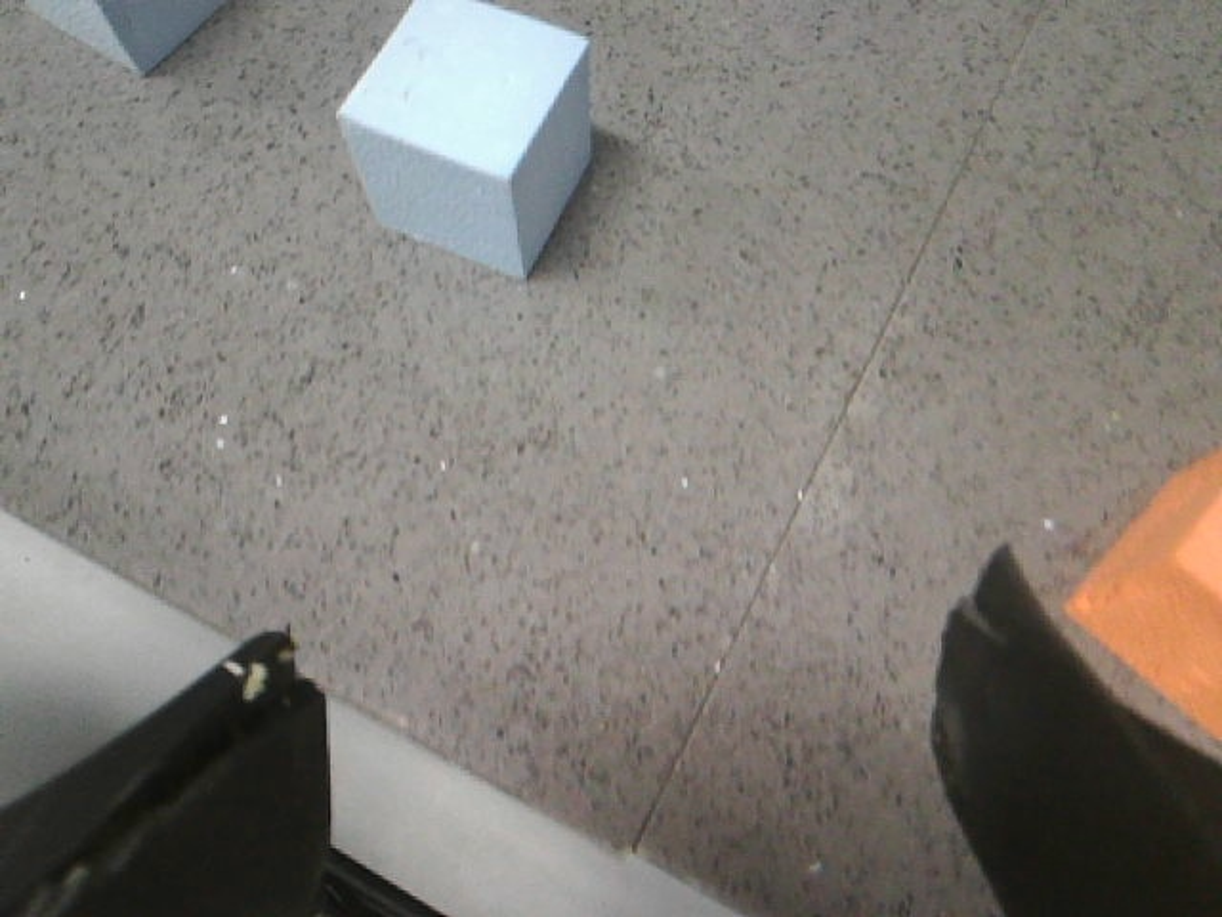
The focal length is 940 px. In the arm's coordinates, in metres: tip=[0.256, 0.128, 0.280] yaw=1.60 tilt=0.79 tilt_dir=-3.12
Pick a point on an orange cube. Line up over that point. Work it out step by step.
Orange cube: at (1152, 597)
Spot straight below the gripper: (628, 794)
Offset right in the image: about 0.140 m
Offset up in the image: about 0.045 m
Image right, in the arm's axes = (cos(yaw), sin(yaw)) = (cos(1.60), sin(1.60)) = (-0.029, 1.000)
Image up, in the arm's axes = (-sin(yaw), cos(yaw)) = (-1.000, -0.029)
Move = offset right * image right + offset up * image up = 0.140 * (-0.029, 1.000) + 0.045 * (-1.000, -0.029) = (-0.049, 0.139) m
Goal = tip + move = (0.256, 0.128) + (-0.049, 0.139) = (0.207, 0.267) m
Length of the move = sqrt((-0.049)^2 + 0.139^2) = 0.147 m
Lined up already (within 0.02 m)? 0.147 >= 0.02, so no
